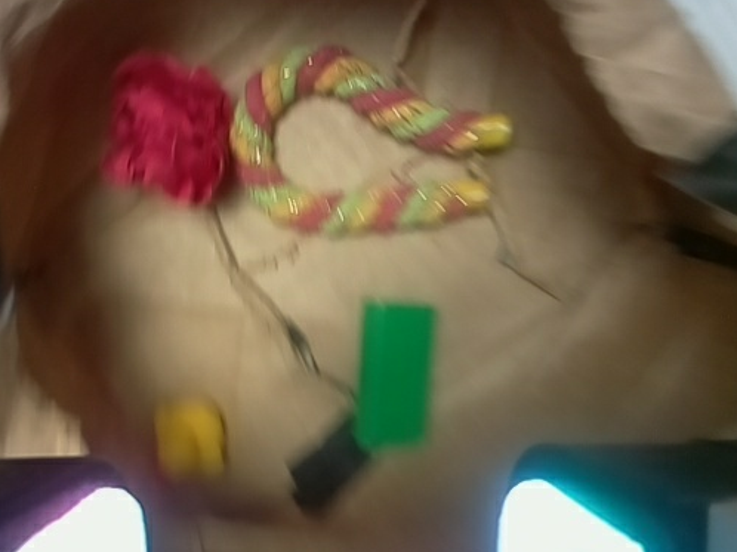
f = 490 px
> I'd like to know which is nearer the camera: the green block near [395, 373] or the red fuzzy ball near [166, 126]. Return JSON.
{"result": "red fuzzy ball"}
> Compute the norm of the vector from the red fuzzy ball near [166, 126] to the green block near [395, 373]. I need it in meters. Return JSON.
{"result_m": 0.133}
> check: width of the green block near [395, 373] < 0.02 meters? Return JSON.
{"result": false}
